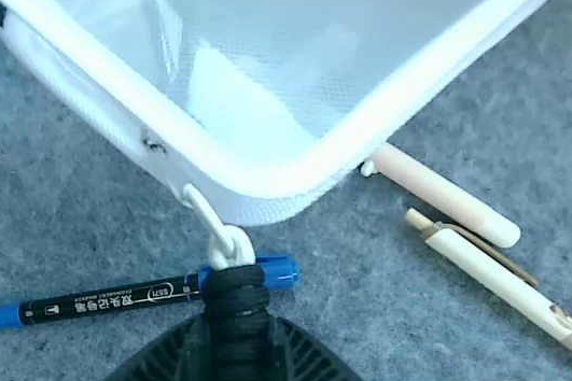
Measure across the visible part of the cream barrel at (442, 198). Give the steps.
True size ≈ 1.2 cm
Endpoints: (437, 209), (451, 181)
Apparent size = √((451 − 437)² + (209 − 181)²) = 31 px
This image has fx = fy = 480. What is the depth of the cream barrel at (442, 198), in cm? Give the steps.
Distance = focal length × true size / apparent size = 480 × 1.2 / 31 = 18.6 cm
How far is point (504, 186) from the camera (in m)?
0.205
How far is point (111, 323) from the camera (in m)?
0.200
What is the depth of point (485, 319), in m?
0.196
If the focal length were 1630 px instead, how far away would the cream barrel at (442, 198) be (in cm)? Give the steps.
Distance = focal length × true size / apparent size = 1630 × 1.2 / 31 = 63.1 cm
